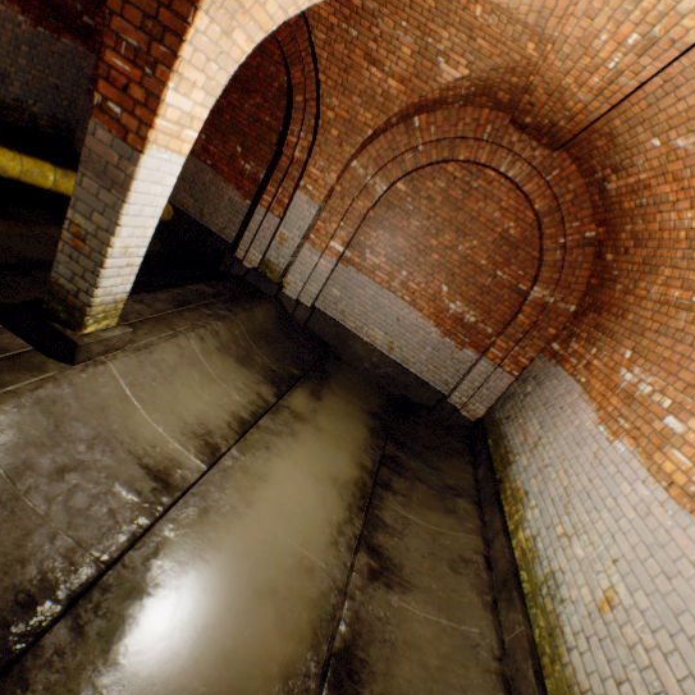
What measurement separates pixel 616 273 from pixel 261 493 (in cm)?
539

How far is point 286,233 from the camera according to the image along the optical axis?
7.39 metres

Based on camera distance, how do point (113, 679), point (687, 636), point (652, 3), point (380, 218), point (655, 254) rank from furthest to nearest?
point (380, 218) > point (655, 254) > point (652, 3) > point (687, 636) > point (113, 679)

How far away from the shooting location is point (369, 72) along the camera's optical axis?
19.6 feet

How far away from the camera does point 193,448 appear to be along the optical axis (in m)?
3.81

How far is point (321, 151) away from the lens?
270 inches

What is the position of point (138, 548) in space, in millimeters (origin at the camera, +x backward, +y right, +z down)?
(-2858, -1540, 1485)

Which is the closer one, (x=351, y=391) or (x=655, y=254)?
(x=655, y=254)

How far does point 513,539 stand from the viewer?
4.49 meters

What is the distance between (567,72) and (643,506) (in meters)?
4.00

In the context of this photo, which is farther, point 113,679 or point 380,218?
point 380,218

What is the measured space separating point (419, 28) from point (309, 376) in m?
4.82

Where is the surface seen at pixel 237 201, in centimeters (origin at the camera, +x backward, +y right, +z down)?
(-841, -225, -293)

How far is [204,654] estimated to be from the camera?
252cm

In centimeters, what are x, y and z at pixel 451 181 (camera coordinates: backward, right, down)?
(-727, 175, -281)

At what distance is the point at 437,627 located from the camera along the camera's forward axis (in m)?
3.48

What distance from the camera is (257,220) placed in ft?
25.7

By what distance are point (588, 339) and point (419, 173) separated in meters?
3.87

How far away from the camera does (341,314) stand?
27.0 feet

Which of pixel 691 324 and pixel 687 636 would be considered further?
pixel 691 324

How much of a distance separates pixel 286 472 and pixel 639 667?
127 inches

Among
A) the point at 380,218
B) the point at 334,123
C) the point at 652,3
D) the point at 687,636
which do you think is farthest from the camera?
the point at 380,218

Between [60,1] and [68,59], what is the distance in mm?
817
